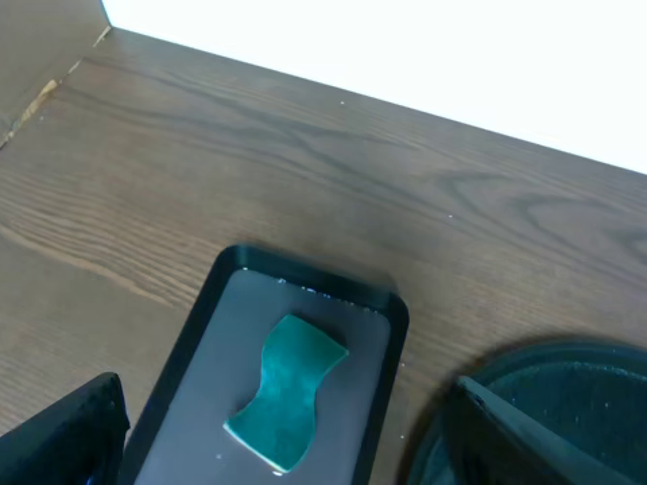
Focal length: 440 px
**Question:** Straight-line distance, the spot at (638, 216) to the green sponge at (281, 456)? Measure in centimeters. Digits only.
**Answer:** 46.6

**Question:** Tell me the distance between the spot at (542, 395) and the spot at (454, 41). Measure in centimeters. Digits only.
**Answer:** 36.3

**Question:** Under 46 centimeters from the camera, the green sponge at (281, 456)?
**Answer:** Yes.

